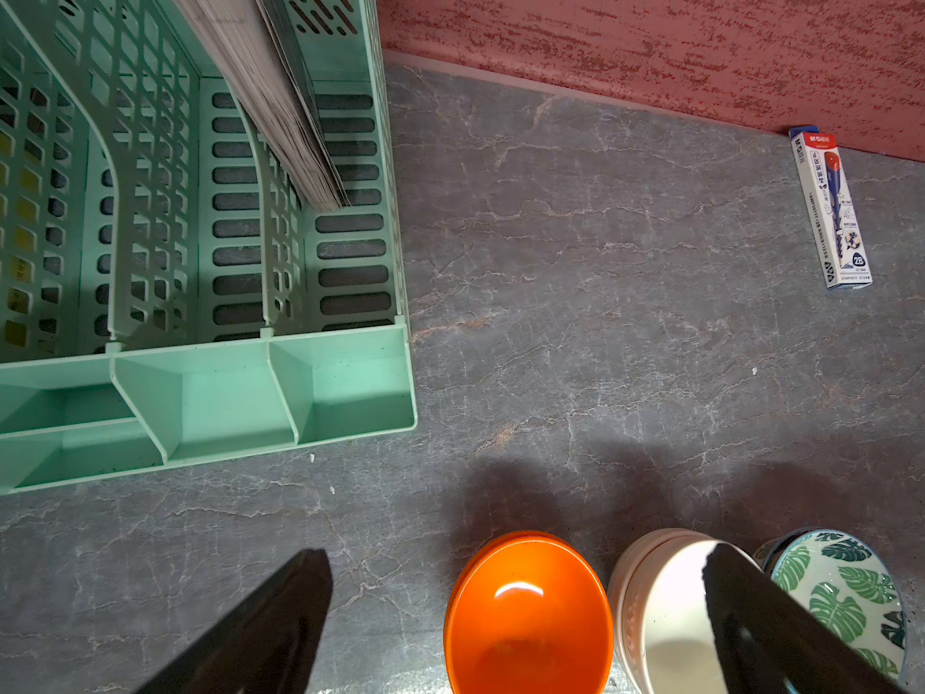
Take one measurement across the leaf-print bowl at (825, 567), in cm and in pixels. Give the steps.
Physical span ~ 11.8 cm
Edges: (788, 534), (904, 638)
Apparent span = sqrt((904 - 788)**2 + (638 - 534)**2) = 156 px
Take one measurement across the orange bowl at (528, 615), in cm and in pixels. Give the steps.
Physical span ~ 11.0 cm
Edges: (447, 612), (610, 612)
Apparent span = 610 - 447 = 163 px
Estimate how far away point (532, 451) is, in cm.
34.7
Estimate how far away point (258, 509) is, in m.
0.30
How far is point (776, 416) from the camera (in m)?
0.40
